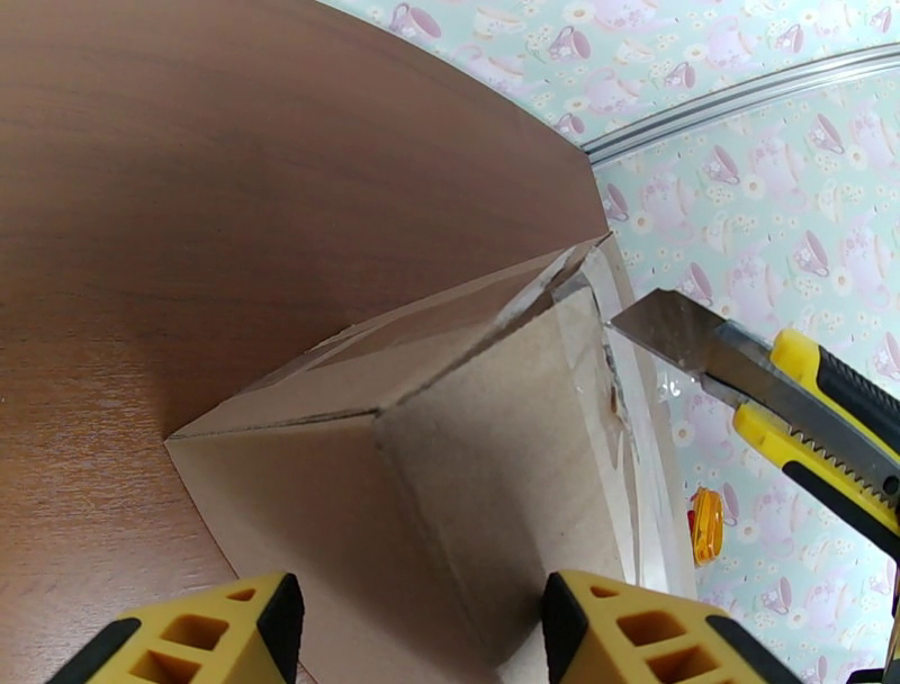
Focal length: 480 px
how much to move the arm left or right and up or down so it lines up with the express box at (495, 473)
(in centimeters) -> 1.1 to the right; 2.3 up
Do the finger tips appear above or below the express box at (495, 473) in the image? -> below
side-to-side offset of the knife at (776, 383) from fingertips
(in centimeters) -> 7.8 to the right
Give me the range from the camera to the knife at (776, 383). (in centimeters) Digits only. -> 8.5
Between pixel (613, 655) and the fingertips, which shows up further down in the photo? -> pixel (613, 655)
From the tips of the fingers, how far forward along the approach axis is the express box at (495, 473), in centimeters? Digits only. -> 1.1
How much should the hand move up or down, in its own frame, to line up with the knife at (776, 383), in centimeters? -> 3.9 up
